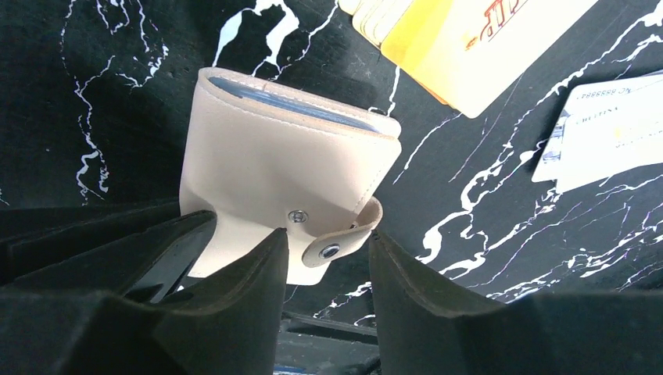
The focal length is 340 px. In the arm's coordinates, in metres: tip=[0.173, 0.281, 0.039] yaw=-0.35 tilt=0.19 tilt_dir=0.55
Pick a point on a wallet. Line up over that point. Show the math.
Wallet: at (291, 154)
Going straight down, the gripper lands at: (327, 234)
Gap right in the image ≈ -0.013 m
Gap up in the image ≈ 0.040 m
Image right, in the arm's axes = (cos(yaw), sin(yaw)) = (cos(-0.35), sin(-0.35)) = (0.939, -0.343)
Image up, in the arm's axes = (-sin(yaw), cos(yaw)) = (0.343, 0.939)
Move = gap right × image right + gap up × image up = -0.013 × (0.939, -0.343) + 0.040 × (0.343, 0.939) = (0.002, 0.042) m
New position = tip + move = (0.173, 0.281) + (0.002, 0.042) = (0.175, 0.323) m
Distance to move = √(0.002² + 0.042²) = 0.042 m
Lined up to begin with (within 0.02 m)? 0.042 ≥ 0.02, so no
